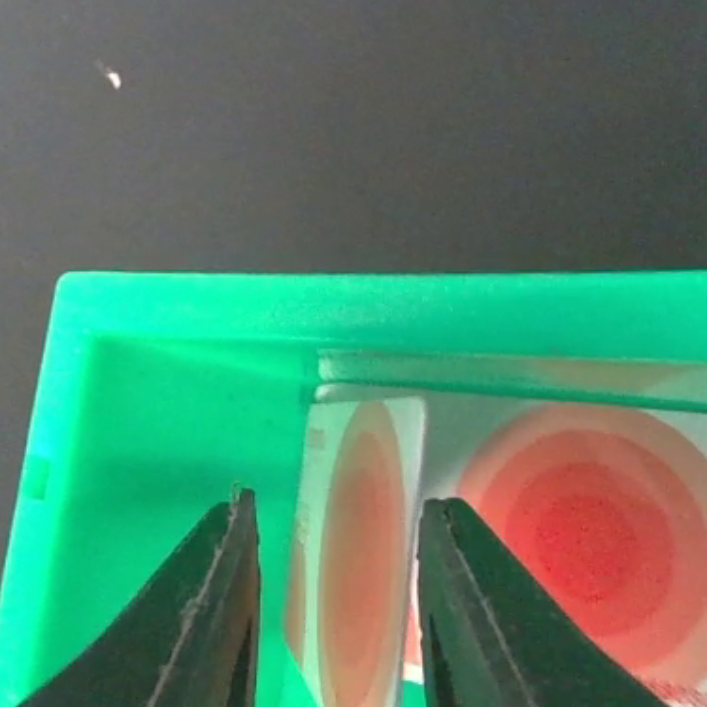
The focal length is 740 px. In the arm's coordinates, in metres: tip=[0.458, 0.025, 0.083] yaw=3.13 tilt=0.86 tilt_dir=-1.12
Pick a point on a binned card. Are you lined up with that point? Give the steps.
Binned card: at (359, 489)
Going straight down, the gripper lands at: (498, 526)
Error right in the image ≈ -0.024 m
Error up in the image ≈ 0.008 m
Image right, in the arm's axes = (cos(yaw), sin(yaw)) = (cos(3.13), sin(3.13)) = (-1.000, 0.012)
Image up, in the arm's axes = (-sin(yaw), cos(yaw)) = (-0.012, -1.000)
Move = error right × image right + error up × image up = -0.024 × (-1.000, 0.012) + 0.008 × (-0.012, -1.000) = (0.024, -0.008) m
New position = tip + move = (0.458, 0.025) + (0.024, -0.008) = (0.482, 0.017) m
Distance to move = √(0.024² + (-0.008)²) = 0.025 m
Lined up (within 0.02 m)? 0.025 ≥ 0.02, so no
